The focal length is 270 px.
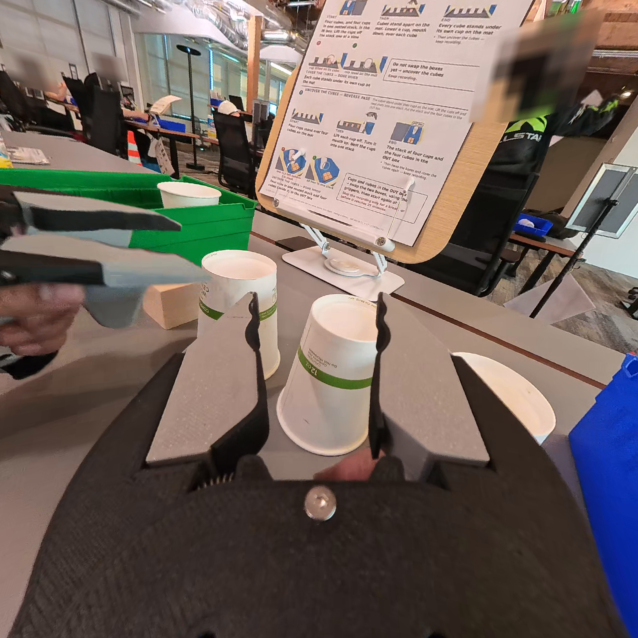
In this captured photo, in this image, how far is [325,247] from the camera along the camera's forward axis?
1.919 ft

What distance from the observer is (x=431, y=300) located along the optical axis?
0.516 m

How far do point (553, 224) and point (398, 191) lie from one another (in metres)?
2.328

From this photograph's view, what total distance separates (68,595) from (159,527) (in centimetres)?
1.4

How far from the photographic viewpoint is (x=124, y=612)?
3.8cm

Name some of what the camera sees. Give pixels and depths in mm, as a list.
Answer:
- blue box [607, 466]: 216 mm
- instruction board [379, 120]: 378 mm

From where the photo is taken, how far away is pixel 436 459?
0.202ft

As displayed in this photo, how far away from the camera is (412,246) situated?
36.2 centimetres

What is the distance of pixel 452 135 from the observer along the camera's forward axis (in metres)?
0.340

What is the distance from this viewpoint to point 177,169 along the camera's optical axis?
406.2cm

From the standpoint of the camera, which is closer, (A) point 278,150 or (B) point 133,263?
(B) point 133,263

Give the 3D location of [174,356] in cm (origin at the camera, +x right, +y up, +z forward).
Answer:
(-4.9, -1.2, 9.0)

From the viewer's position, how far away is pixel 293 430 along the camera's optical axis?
0.221 m

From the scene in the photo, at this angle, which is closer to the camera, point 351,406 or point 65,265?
point 65,265

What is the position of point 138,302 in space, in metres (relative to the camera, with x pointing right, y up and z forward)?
(-0.124, 0.011, 0.183)

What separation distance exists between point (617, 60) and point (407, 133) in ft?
26.040

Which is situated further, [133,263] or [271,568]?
[133,263]

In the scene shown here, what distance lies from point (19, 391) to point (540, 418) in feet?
1.206
